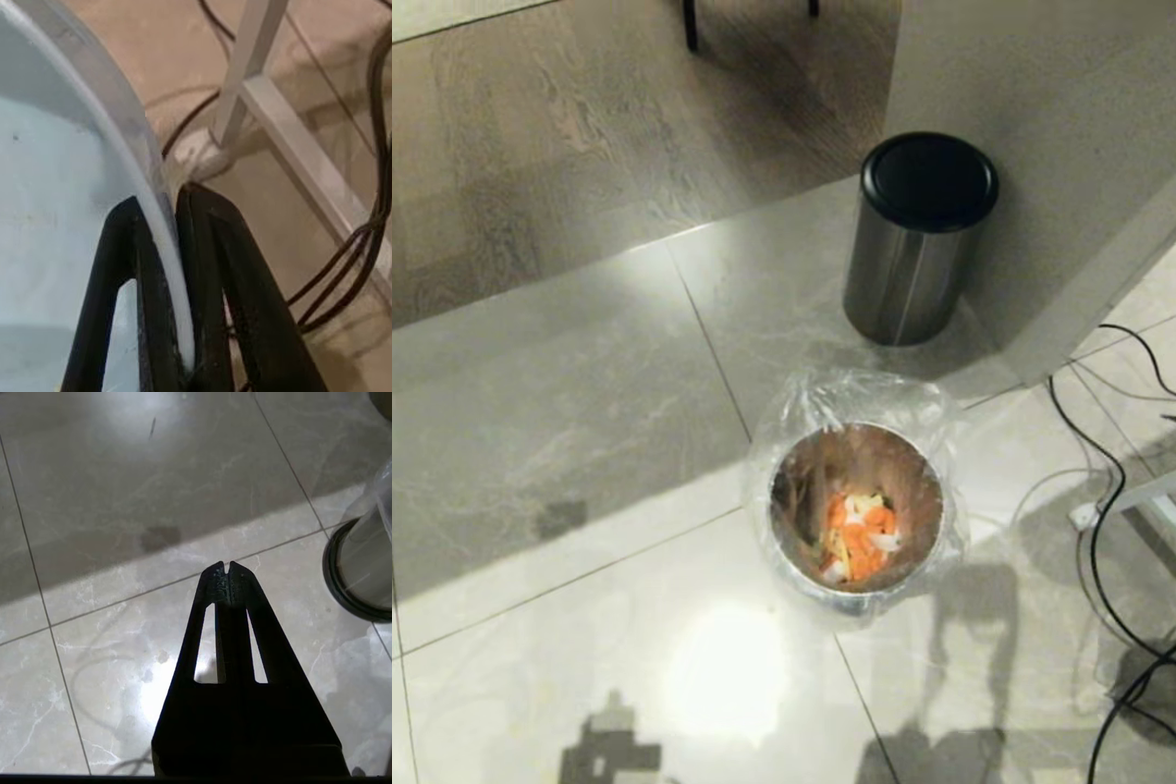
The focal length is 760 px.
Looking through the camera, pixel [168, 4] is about eighty-three centimetres away.
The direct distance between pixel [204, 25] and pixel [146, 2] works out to seven centimetres.
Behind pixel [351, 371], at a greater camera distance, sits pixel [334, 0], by fourteen centimetres.
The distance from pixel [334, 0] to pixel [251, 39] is thirty-three centimetres.
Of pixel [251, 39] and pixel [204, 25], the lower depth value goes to pixel [251, 39].
